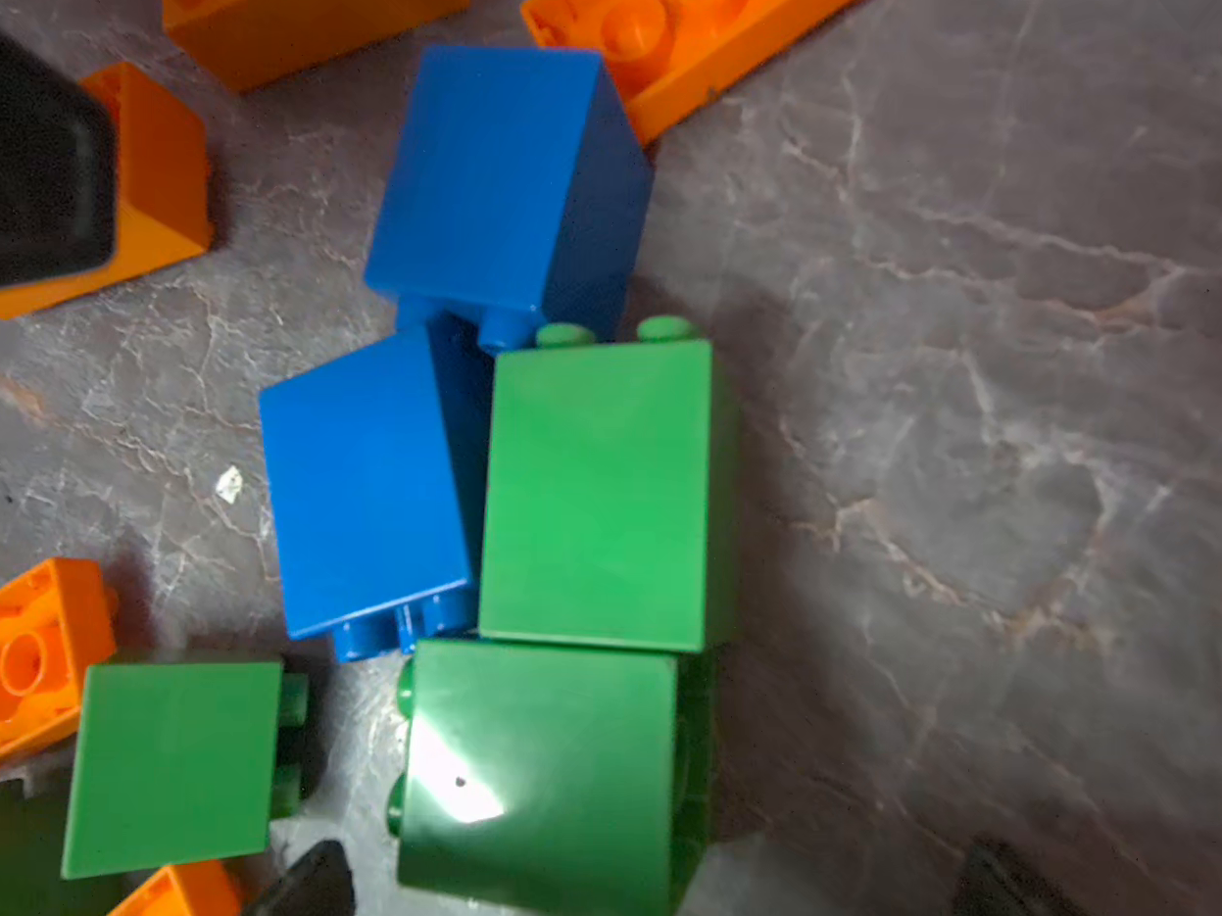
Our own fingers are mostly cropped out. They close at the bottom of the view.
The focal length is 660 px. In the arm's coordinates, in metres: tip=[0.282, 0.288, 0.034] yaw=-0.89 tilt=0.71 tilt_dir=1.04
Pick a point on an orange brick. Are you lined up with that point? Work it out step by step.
Orange brick: at (273, 3)
Going straight down, the gripper lands at: (636, 884)
Error right in the image ≈ -0.077 m
Error up in the image ≈ 0.154 m
Image right, in the arm's axes = (cos(yaw), sin(yaw)) = (cos(-0.89), sin(-0.89)) = (0.629, -0.777)
Image up, in the arm's axes = (-sin(yaw), cos(yaw)) = (0.777, 0.629)
Move = error right × image right + error up × image up = -0.077 × (0.629, -0.777) + 0.154 × (0.777, 0.629) = (0.071, 0.157) m
Goal = tip + move = (0.282, 0.288) + (0.071, 0.157) = (0.353, 0.445) m
Distance to move = √(0.071² + 0.157²) = 0.172 m
Lined up (within 0.02 m)? 0.172 ≥ 0.02, so no
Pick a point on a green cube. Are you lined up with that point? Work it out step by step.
Green cube: at (607, 566)
Going straight down, the gripper lands at: (636, 884)
Error right in the image ≈ 0.001 m
Error up in the image ≈ 0.041 m
Image right, in the arm's axes = (cos(yaw), sin(yaw)) = (cos(-0.89), sin(-0.89)) = (0.629, -0.777)
Image up, in the arm's axes = (-sin(yaw), cos(yaw)) = (0.777, 0.629)
Move = error right × image right + error up × image up = 0.001 × (0.629, -0.777) + 0.041 × (0.777, 0.629) = (0.032, 0.025) m
Goal = tip + move = (0.282, 0.288) + (0.032, 0.025) = (0.314, 0.313) m
Distance to move = √(0.032² + 0.025²) = 0.041 m
Lined up (within 0.02 m)? 0.041 ≥ 0.02, so no
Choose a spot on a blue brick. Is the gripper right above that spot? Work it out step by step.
Blue brick: at (509, 232)
Going straight down, the gripper lands at: (636, 884)
Error right in the image ≈ -0.015 m
Error up in the image ≈ 0.088 m
Image right, in the arm's axes = (cos(yaw), sin(yaw)) = (cos(-0.89), sin(-0.89)) = (0.629, -0.777)
Image up, in the arm's axes = (-sin(yaw), cos(yaw)) = (0.777, 0.629)
Move = error right × image right + error up × image up = -0.015 × (0.629, -0.777) + 0.088 × (0.777, 0.629) = (0.059, 0.067) m
Goal = tip + move = (0.282, 0.288) + (0.059, 0.067) = (0.341, 0.355) m
Distance to move = √(0.059² + 0.067²) = 0.089 m
Lined up (within 0.02 m)? 0.089 ≥ 0.02, so no
